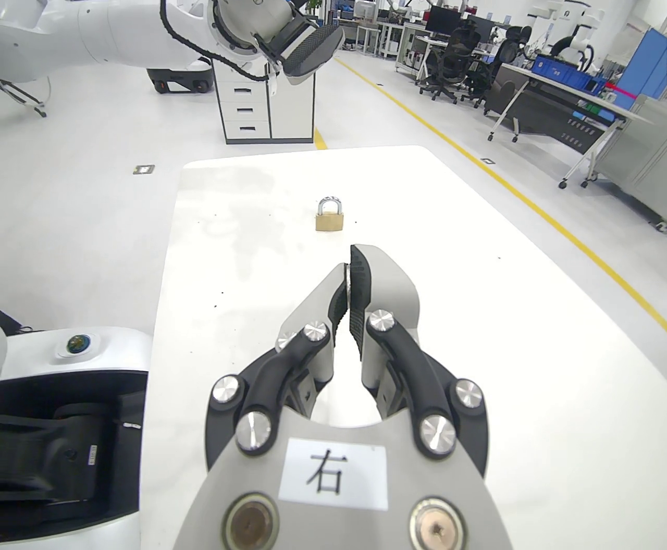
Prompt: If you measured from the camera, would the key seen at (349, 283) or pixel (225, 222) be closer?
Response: Measured from the camera, the closer of the key seen at (349, 283) and pixel (225, 222) is the key seen at (349, 283).

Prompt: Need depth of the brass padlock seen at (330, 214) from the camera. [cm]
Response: From the lens, the brass padlock seen at (330, 214) is about 39.4 centimetres away.

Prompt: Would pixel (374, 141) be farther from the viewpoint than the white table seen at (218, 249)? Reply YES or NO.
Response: YES

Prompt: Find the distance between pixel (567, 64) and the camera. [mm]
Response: Seen from the camera, pixel (567, 64) lies at a depth of 1993 millimetres.

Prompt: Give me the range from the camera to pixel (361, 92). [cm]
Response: In camera coordinates, pixel (361, 92) has a depth of 345.4 centimetres.

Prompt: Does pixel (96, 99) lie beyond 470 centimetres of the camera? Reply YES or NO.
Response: NO

